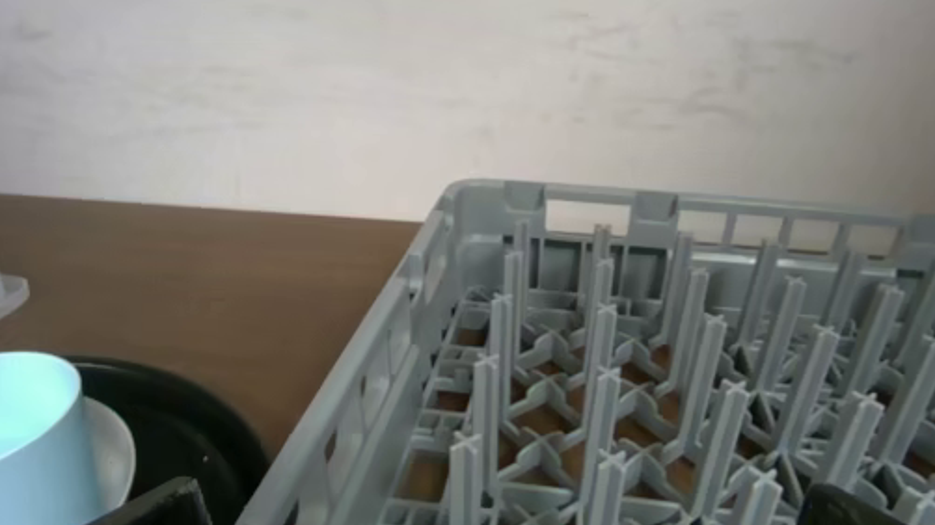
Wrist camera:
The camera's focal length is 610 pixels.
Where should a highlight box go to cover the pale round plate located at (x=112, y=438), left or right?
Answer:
Left
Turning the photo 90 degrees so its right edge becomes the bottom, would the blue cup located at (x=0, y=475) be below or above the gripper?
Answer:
Above
